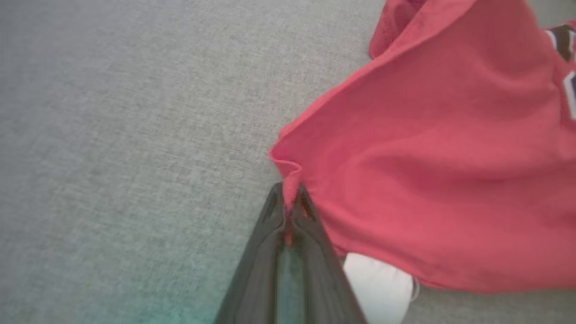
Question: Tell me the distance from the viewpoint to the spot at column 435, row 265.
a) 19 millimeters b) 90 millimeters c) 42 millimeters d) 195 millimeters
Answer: b

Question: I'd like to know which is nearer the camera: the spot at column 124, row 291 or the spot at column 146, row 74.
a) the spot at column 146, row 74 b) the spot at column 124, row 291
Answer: b

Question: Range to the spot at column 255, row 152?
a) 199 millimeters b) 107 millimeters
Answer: b

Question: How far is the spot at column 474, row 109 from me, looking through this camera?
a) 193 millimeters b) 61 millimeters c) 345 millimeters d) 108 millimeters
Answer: d

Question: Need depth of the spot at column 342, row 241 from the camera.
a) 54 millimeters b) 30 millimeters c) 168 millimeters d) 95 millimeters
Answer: d

